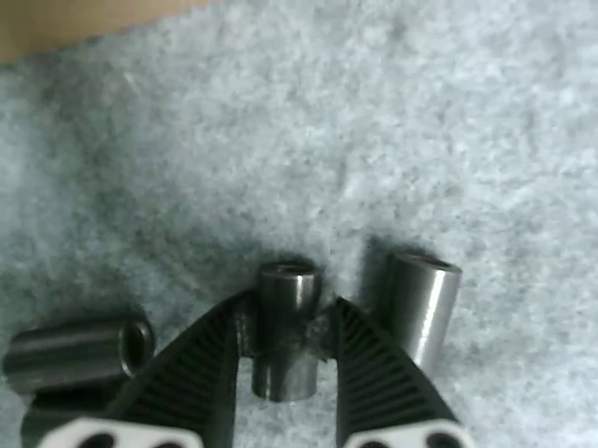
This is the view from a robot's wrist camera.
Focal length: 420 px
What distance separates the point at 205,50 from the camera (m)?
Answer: I'd estimate 0.107 meters.
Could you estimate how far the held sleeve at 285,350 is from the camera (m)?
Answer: The depth is 0.103 meters.
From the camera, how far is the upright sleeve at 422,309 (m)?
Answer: The camera is 0.099 meters from the upright sleeve at 422,309.
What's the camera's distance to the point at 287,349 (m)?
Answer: About 0.103 meters from the camera.
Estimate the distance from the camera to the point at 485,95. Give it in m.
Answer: The point at 485,95 sits about 0.105 meters away.
